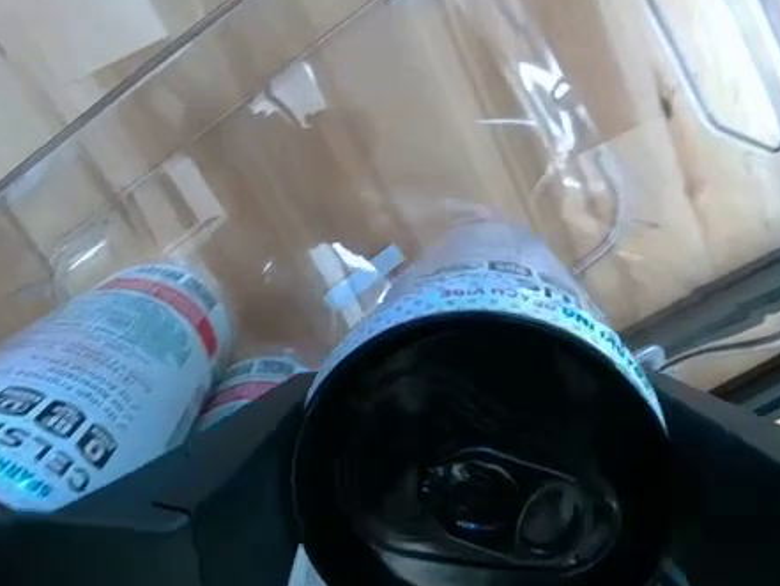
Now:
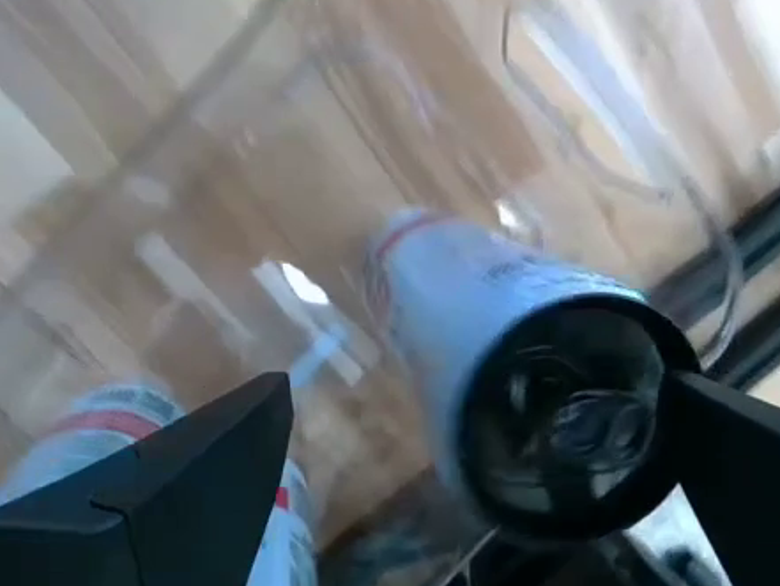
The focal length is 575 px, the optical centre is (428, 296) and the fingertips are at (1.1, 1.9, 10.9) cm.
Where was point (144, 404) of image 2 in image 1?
[191, 287]
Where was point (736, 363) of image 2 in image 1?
[775, 383]
